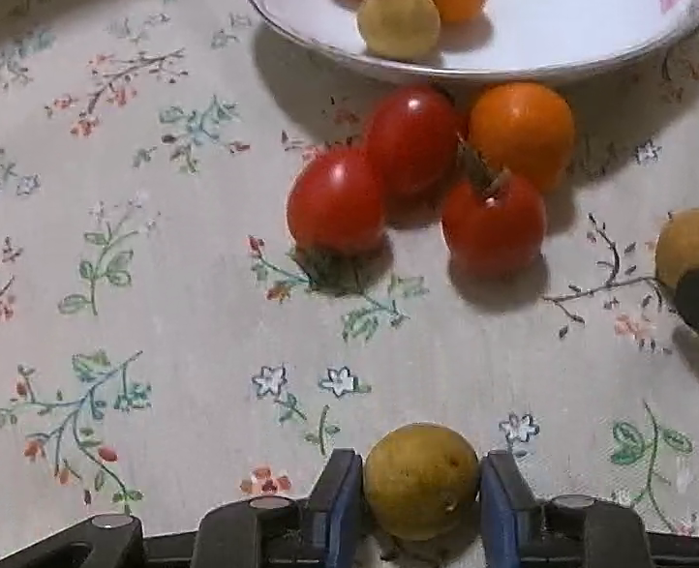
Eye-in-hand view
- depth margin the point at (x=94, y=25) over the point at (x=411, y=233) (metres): 0.09
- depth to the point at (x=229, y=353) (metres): 0.19
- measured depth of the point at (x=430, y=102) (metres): 0.21
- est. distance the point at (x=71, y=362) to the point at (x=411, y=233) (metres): 0.11
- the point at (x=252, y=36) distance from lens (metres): 0.28
